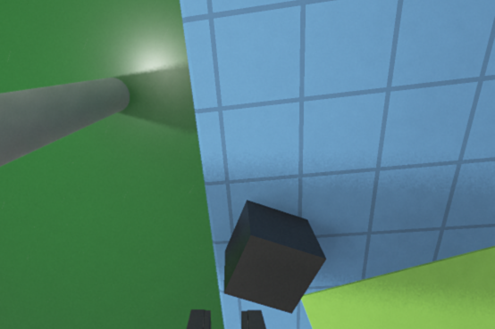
Input: In end-effector terms, how much left/right and up/down until the tool tip points at the cube seen at [271, 258] in mm? A rough figure will do.
Output: 24 mm right, then 3 mm up
Input: In image terms, is point [326, 40] left of the end effector?
Output: no
Input: How far sideways must you move the gripper to be aligned with point [230, 81] in mm? A rough figure will do.
Output: 1 mm right
Input: Determine if the end effector, advanced 60 mm along its pointing direction, would still be short of the cube seen at [271, 258].
Output: no
Input: camera to point [326, 40] distance pls
(in mm) A rough figure will do.
Output: 146 mm
Input: In the image, to point at point [326, 40], up or down for the end effector?
Output: up
Input: Determine, in the wrist camera frame, whether the TCP must shift up or down to point straight at point [230, 81].
Output: up
Input: Tell me the sideways distance I'd have to cover to line up with point [446, 320]. (in mm) A rough figure will do.
Output: 166 mm right
